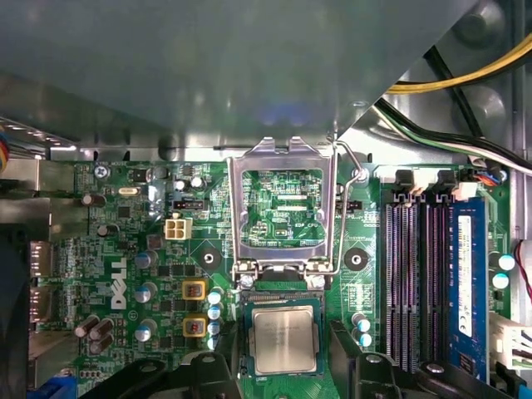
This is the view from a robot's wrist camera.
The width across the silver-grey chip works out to 3.3 cm.
